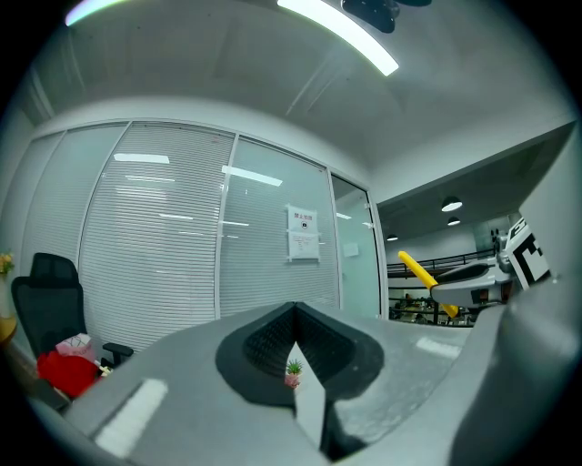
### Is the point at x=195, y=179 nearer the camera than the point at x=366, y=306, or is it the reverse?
the point at x=195, y=179

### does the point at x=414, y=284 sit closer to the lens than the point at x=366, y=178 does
no

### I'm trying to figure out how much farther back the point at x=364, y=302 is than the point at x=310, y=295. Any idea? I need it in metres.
~0.43 metres

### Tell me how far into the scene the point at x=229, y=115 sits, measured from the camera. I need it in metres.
~1.04 metres

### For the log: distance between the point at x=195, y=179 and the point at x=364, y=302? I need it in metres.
~2.13 metres

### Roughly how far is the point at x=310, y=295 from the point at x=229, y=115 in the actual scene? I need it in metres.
~1.88 metres

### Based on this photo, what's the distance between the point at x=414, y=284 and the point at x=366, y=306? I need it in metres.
~4.19 metres

